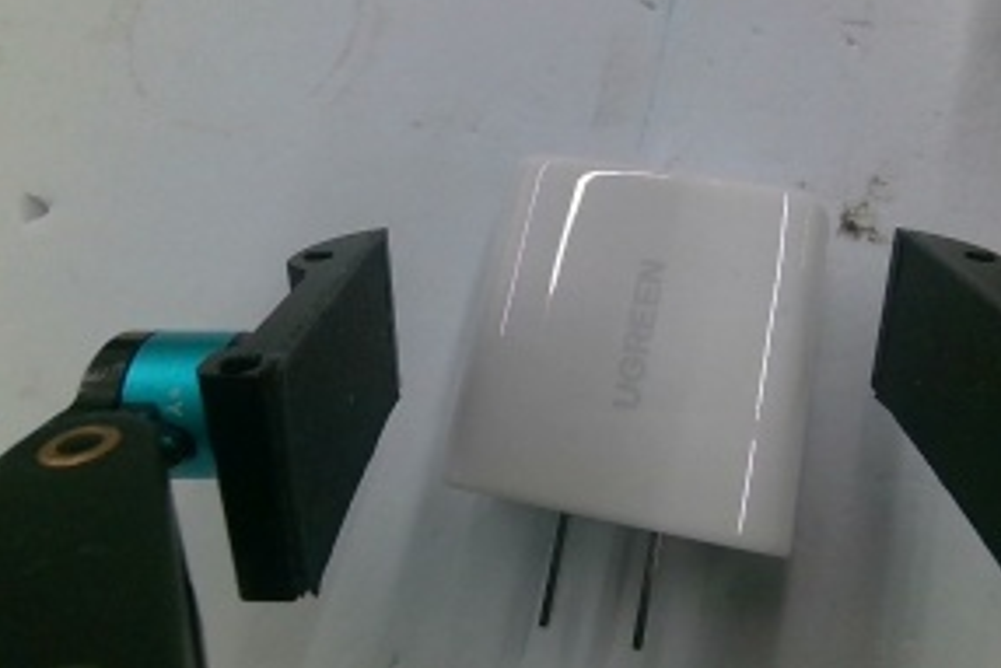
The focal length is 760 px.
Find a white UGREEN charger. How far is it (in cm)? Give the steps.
Pixel: (638, 361)
Edge pixels: (616, 522), (666, 175)
Size in pixels = sqrt((666 - 616)**2 + (522 - 175)**2) = 351 px
True size ~ 4.7 cm
Depth = focal length * true size / size in pixels = 760 * 4.7 / 351 = 10.2 cm
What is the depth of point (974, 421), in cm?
8.3
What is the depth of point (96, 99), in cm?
15.6
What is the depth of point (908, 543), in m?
0.117
